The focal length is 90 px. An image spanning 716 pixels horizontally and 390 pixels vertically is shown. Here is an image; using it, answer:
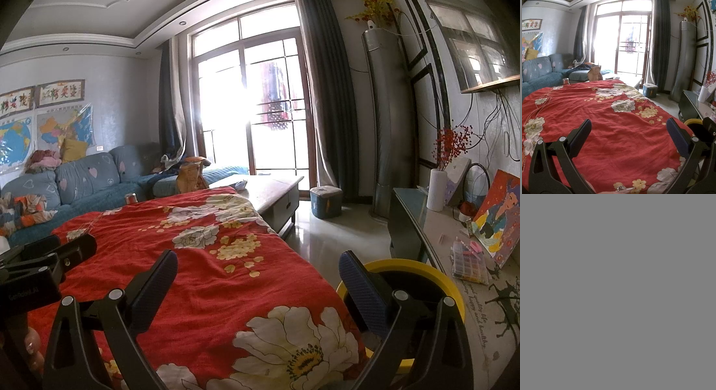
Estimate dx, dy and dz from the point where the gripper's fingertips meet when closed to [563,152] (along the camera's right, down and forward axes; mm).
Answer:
(-55, 10, -81)

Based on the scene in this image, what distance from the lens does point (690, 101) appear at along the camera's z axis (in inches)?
33.43

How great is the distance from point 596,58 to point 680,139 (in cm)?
292.0

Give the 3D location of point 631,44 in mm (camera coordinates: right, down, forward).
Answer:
(309, -1412, 2150)

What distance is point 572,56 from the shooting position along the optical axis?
2.514m

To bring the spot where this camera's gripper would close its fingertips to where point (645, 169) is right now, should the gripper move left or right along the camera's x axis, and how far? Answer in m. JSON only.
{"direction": "right", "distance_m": 0.041}

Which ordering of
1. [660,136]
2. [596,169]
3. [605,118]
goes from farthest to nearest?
[605,118] → [660,136] → [596,169]

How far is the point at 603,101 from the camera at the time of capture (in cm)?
43.9

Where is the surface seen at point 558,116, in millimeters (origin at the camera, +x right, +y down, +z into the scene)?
(-254, 80, 316)

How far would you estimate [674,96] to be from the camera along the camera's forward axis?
169.5 centimetres

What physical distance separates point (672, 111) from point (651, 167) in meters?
1.475

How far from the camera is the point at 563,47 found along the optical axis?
7.858 ft

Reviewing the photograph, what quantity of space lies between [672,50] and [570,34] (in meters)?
3.257

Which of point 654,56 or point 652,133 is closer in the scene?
point 652,133

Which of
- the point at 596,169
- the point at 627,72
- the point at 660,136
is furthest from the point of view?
the point at 627,72

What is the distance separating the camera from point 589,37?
2.206 metres

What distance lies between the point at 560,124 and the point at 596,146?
16.7 centimetres

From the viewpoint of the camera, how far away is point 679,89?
158.2 centimetres

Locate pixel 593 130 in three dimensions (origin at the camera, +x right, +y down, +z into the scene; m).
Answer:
(-0.083, 0.106, 0.270)

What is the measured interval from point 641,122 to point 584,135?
259mm

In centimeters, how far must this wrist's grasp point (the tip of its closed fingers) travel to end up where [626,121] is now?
20.0

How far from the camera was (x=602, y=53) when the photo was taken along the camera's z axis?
2500 millimetres

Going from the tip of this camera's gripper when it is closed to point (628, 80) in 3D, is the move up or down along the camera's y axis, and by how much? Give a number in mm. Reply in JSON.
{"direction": "up", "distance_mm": 283}

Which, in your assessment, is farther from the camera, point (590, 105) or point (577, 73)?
point (577, 73)

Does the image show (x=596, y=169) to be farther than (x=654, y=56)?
No

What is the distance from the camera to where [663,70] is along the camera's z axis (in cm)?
181.2

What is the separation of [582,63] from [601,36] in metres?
0.994
